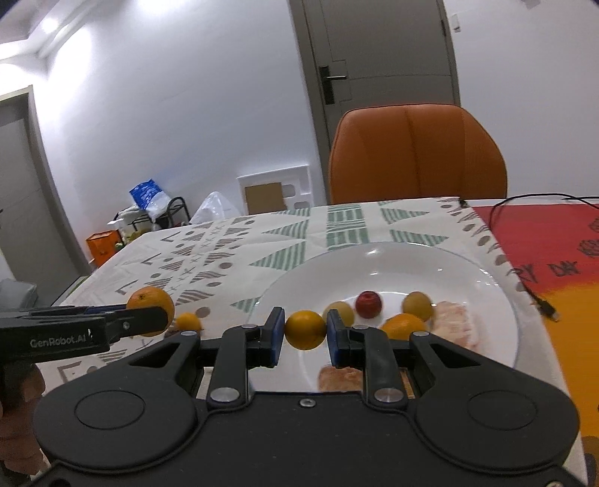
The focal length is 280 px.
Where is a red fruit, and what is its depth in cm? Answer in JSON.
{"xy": [369, 304], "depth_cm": 22.9}
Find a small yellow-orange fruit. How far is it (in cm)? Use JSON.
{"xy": [305, 330], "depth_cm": 12.1}
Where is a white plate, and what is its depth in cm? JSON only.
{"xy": [487, 292], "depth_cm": 19.2}
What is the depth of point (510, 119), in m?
0.845
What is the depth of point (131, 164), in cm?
178.0
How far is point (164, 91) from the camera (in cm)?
149.0
